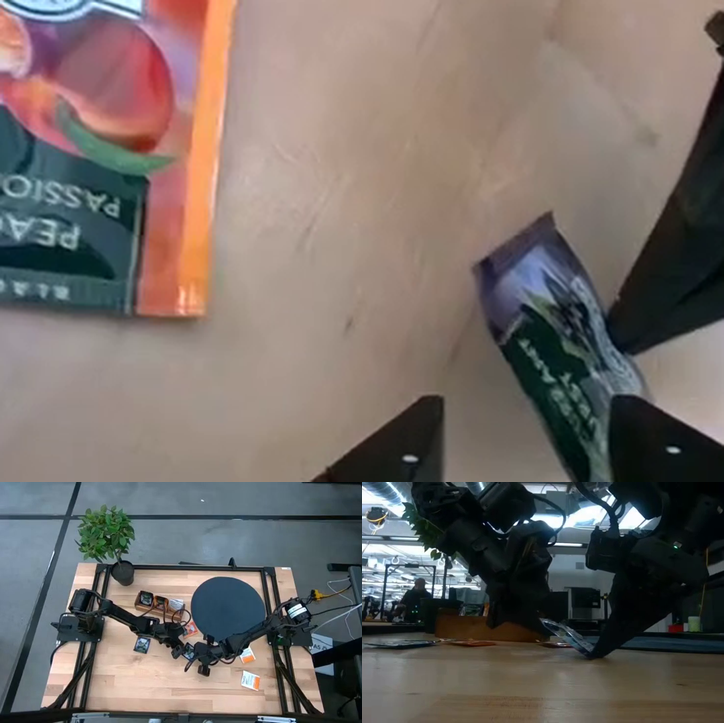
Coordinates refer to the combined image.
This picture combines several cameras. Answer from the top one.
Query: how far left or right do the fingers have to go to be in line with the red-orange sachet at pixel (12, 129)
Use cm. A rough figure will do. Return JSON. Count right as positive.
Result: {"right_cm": -8}
